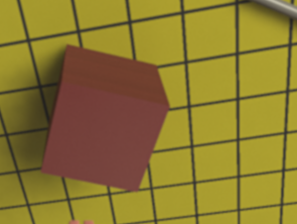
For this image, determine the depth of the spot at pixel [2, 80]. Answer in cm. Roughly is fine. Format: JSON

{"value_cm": 18}

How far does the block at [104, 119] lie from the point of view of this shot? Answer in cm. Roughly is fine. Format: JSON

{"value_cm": 15}

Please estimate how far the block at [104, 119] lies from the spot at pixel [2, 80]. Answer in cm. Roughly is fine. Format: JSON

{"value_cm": 5}

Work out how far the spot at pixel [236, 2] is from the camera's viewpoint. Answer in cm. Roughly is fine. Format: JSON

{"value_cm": 18}

